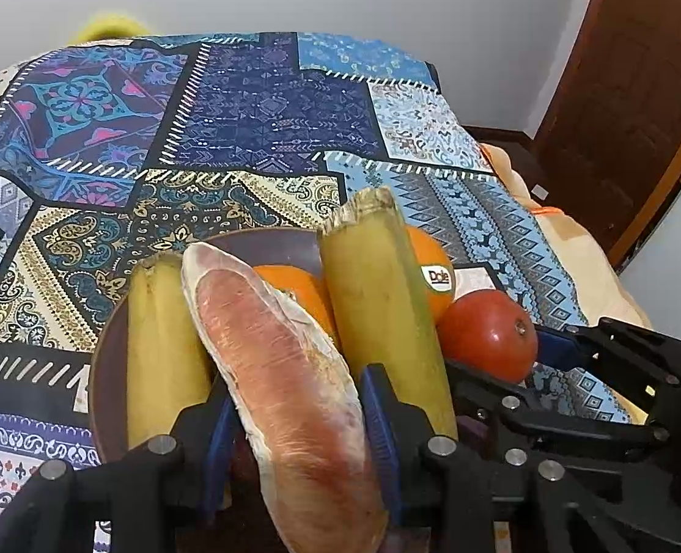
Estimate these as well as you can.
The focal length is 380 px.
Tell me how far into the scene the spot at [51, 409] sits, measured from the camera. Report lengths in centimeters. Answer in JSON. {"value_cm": 12.6}
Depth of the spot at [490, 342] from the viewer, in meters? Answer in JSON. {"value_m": 0.144}
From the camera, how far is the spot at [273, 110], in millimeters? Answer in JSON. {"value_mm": 352}
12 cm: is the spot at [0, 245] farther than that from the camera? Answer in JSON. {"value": true}
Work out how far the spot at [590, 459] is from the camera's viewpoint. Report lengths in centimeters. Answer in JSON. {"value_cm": 8.4}
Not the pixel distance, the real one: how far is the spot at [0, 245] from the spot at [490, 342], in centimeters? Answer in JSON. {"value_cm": 28.2}
